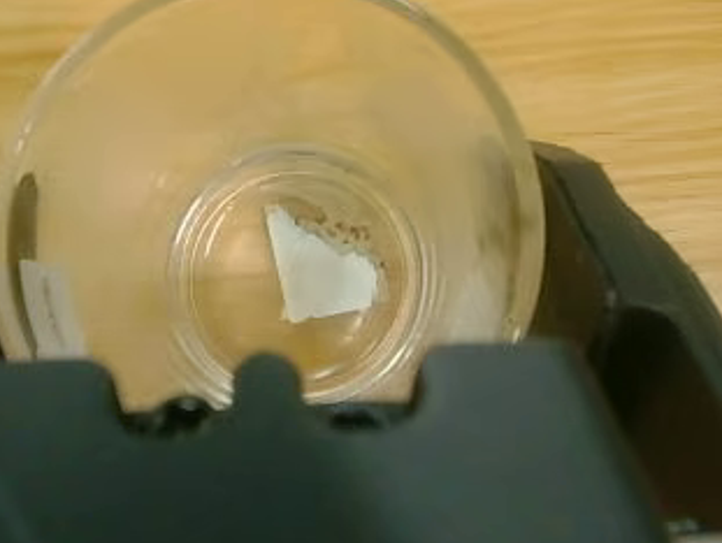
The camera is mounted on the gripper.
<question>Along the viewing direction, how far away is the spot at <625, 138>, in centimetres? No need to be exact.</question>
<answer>The spot at <625, 138> sits about 17 cm away.</answer>
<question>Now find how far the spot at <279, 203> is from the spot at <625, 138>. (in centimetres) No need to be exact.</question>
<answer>Around 9 cm.</answer>
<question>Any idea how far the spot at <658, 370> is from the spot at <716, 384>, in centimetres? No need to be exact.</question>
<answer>Just about 1 cm.</answer>
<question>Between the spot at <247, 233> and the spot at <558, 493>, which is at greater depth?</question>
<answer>The spot at <247, 233>, I'd say.</answer>
